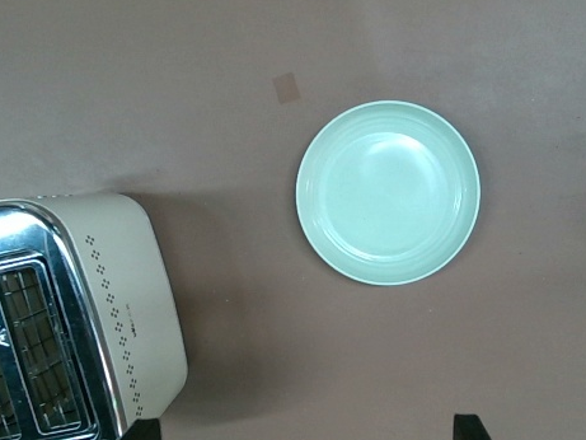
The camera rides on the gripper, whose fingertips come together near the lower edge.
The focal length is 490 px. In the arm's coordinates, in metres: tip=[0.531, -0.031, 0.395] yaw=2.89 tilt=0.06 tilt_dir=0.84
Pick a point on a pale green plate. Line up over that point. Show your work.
Pale green plate: at (387, 185)
Going straight down, the gripper lands at: (343, 246)
Gap right in the image ≈ 0.050 m
Gap up in the image ≈ 0.068 m
Image right, in the arm's axes = (cos(yaw), sin(yaw)) = (cos(2.89), sin(2.89)) = (-0.969, 0.249)
Image up, in the arm's axes = (-sin(yaw), cos(yaw)) = (-0.249, -0.969)
Move = gap right × image right + gap up × image up = 0.050 × (-0.969, 0.249) + 0.068 × (-0.249, -0.969) = (-0.065, -0.053) m
Target = tip + move = (0.531, -0.031) + (-0.065, -0.053) = (0.466, -0.084) m
Distance to move = √((-0.065)² + (-0.053)²) = 0.084 m
Already lined up (within 0.02 m)? 0.084 ≥ 0.02, so no
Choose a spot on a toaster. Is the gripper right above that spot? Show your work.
Toaster: at (17, 397)
Going straight down, the gripper lands at: (343, 246)
Gap right in the image ≈ -0.266 m
Gap up in the image ≈ -0.096 m
Image right, in the arm's axes = (cos(yaw), sin(yaw)) = (cos(2.89), sin(2.89)) = (-0.969, 0.249)
Image up, in the arm's axes = (-sin(yaw), cos(yaw)) = (-0.249, -0.969)
Move = gap right × image right + gap up × image up = -0.266 × (-0.969, 0.249) + (-0.096) × (-0.249, -0.969) = (0.282, 0.027) m
Target = tip + move = (0.531, -0.031) + (0.282, 0.027) = (0.813, -0.004) m
Distance to move = √(0.282² + 0.027²) = 0.283 m
Lined up (within 0.02 m)? 0.283 ≥ 0.02, so no
